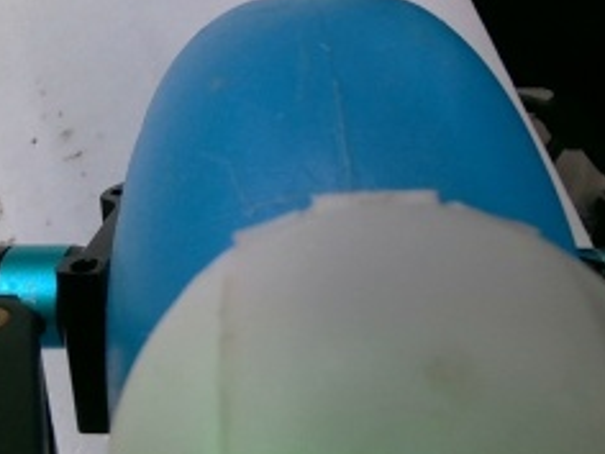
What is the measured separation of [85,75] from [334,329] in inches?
8.52

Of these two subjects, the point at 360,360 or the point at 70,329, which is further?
the point at 70,329

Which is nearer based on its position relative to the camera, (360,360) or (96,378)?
(360,360)

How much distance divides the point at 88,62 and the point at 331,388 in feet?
0.734

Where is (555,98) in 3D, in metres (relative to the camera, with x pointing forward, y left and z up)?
(0.384, -0.170, 0.087)

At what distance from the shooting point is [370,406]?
0.060m

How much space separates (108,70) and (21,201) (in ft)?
0.228

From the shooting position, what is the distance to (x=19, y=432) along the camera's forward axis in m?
0.064

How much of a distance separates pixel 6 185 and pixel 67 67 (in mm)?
59

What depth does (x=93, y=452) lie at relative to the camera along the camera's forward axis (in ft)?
0.762

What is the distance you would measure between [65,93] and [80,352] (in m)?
0.176

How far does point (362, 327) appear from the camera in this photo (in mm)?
65

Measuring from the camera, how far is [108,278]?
0.095 meters

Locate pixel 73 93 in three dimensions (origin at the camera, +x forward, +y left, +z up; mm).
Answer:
(239, 102, 59)

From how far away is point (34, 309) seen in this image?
0.095 meters

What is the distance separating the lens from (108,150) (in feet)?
0.781

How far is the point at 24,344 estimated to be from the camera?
0.259 ft

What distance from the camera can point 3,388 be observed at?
7.0cm

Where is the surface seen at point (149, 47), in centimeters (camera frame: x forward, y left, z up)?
(24.0, 6.8, 8.0)

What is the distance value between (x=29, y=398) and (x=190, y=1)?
212 mm
